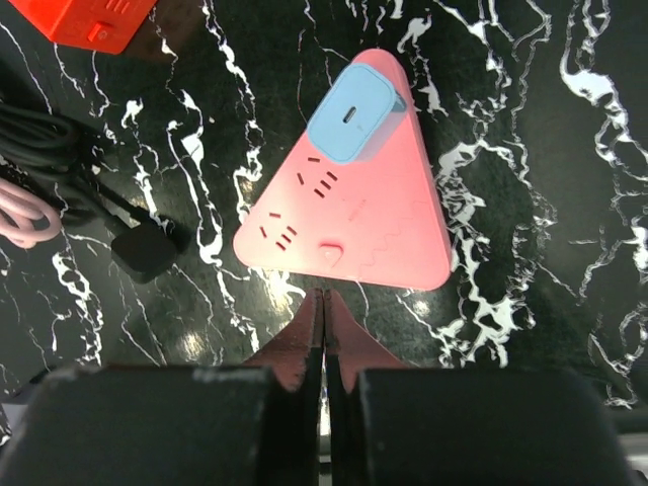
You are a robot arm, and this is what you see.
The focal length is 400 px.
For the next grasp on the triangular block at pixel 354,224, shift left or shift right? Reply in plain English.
right

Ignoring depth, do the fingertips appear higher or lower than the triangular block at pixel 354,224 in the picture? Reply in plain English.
In the picture, the fingertips appear lower than the triangular block at pixel 354,224.

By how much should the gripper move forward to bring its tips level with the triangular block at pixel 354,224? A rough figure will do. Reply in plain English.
About 3 inches, forward only.

